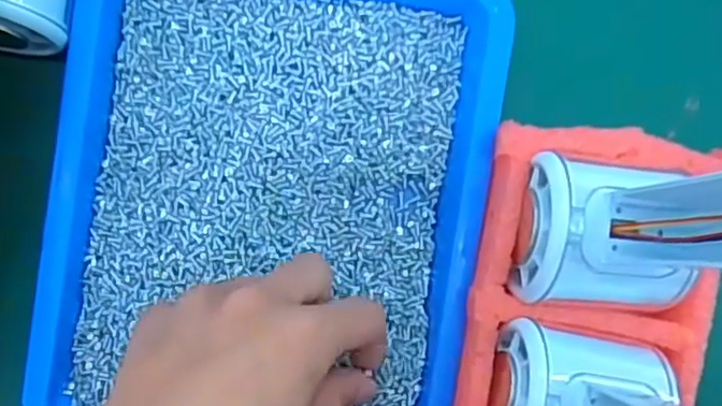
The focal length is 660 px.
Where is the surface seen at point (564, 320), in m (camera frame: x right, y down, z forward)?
(0.078, 0.046, 0.259)

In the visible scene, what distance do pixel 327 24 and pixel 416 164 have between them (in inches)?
2.78

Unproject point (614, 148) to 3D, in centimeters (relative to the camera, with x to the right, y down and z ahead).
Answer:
(9.5, -1.9, 26.6)

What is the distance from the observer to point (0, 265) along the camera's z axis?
12.45 inches

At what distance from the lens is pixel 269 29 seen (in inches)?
11.31

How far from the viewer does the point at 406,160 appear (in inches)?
11.41

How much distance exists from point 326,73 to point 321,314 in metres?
0.117

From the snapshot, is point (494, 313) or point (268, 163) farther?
point (268, 163)

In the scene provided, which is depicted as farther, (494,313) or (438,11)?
(438,11)

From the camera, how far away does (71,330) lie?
0.259m

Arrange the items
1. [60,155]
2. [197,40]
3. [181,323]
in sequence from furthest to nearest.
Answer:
[197,40] > [60,155] > [181,323]

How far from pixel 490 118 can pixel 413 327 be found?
0.091 metres

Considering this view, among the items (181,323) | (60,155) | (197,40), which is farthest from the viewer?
(197,40)

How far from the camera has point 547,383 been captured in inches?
9.04

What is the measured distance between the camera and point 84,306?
0.263 metres

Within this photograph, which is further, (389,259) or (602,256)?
(389,259)

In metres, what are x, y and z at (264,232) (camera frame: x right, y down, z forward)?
(-0.042, 0.013, 0.277)

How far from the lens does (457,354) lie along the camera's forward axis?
0.267m

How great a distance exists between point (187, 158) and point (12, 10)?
0.084 metres

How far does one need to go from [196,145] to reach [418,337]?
0.412 feet

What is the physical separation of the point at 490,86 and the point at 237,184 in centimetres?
11.1

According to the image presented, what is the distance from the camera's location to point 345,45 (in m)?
0.289

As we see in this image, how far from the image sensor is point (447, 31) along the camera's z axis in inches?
11.51
